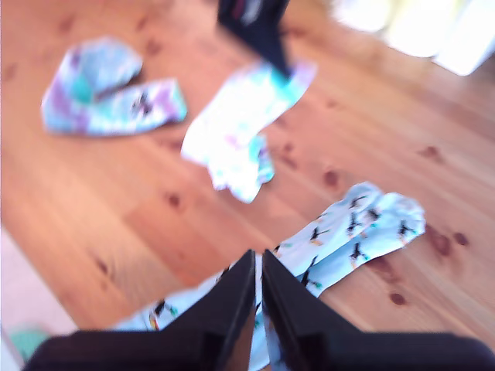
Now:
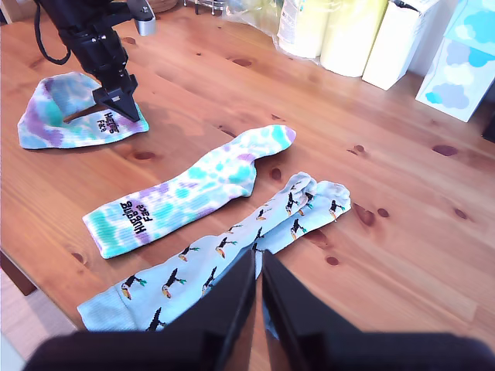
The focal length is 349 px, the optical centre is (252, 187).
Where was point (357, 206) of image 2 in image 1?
[430, 229]
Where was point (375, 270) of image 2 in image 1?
[449, 315]
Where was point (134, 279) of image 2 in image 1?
[165, 306]
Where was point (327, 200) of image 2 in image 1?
[395, 220]
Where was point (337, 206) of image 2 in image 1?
[408, 229]
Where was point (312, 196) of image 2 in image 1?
[378, 216]
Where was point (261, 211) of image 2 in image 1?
[316, 230]
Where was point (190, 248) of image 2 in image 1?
hidden
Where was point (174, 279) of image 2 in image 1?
hidden
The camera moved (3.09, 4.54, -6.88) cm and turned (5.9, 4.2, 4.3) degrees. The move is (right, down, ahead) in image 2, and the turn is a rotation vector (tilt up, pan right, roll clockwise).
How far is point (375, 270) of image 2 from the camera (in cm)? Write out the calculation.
Same point in image 1: (449, 315)
Lens distortion: small
Without the rotation = (449, 315) rotated by (-5.9, -4.2, -4.3) degrees = (434, 337)
Disparity in y = 337 - 270 = 67 px
Pixels from centre = 337 - 187 = 150 px
Depth = (focal length * move down - pixels from centre * move ahead) / disparity = (349 * 4.54 - 150 * (-6.88)) / 67 = (1584.46 - (-1032)) / 67 = 2616.46 / 67 = 39.1 cm
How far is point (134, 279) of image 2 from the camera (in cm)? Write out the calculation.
Same point in image 1: (165, 306)
Lens distortion: small
Without the rotation = (165, 306) rotated by (-5.9, -4.2, -4.3) degrees = (144, 358)
Disparity in y = 358 - 279 = 79 px
Pixels from centre = 358 - 187 = 171 px
Depth = (focal length * move down - pixels from centre * move ahead) / disparity = (349 * 4.54 - 171 * (-6.88)) / 79 = (1584.46 - (-1176.48)) / 79 = 2760.94 / 79 = 34.9 cm
